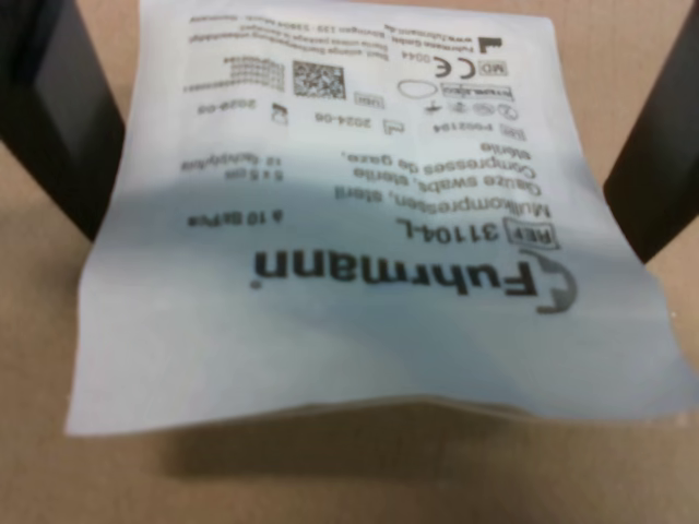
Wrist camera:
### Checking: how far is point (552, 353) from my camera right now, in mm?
About 79 millimeters from the camera.

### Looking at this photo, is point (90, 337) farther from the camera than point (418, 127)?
no

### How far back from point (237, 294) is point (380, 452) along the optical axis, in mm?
Approximately 22 millimeters.

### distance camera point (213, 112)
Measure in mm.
Roughly 93 millimeters.

